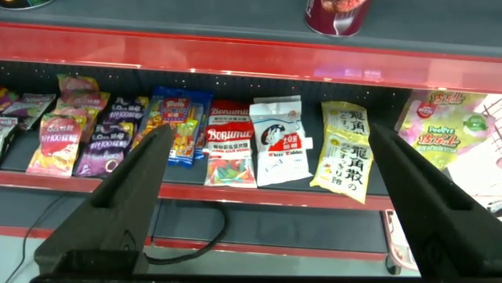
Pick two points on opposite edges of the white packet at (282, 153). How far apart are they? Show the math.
Physical span: about 20.9 cm
Endpoints: (277, 103), (286, 181)
Span in pixels = sqrt((286 - 277)^2 + (181 - 103)^2) = 79 px
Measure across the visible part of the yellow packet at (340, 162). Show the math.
Physical span: about 12.7 cm
Endpoints: (320, 156), (370, 171)
Span in pixels = sqrt((370 - 320)^2 + (171 - 156)^2) = 52 px
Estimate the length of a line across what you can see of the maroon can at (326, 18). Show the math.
Physical span: about 6.1 cm
Endpoints: (305, 18), (363, 18)
Span in pixels = 363 - 305 = 58 px
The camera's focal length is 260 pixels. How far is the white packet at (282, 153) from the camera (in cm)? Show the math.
Depth = focal length * physical span / span in pixels = 260 * 20.9 / 79 = 68.8 cm
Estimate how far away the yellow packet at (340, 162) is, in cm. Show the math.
Depth = focal length * physical span / span in pixels = 260 * 12.7 / 52 = 63.5 cm
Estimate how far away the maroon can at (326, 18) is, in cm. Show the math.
Depth = focal length * physical span / span in pixels = 260 * 6.1 / 58 = 27.3 cm
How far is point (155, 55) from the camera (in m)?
0.29
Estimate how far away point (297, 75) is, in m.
0.29
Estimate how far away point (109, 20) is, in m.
0.29
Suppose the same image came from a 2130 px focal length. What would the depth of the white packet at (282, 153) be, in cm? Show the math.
Depth = focal length * physical span / span in pixels = 2130 * 20.9 / 79 = 563.5 cm
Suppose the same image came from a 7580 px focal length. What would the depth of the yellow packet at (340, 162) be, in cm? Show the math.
Depth = focal length * physical span / span in pixels = 7580 * 12.7 / 52 = 1851.3 cm
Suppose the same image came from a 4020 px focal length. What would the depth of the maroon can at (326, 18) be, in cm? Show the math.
Depth = focal length * physical span / span in pixels = 4020 * 6.1 / 58 = 422.8 cm
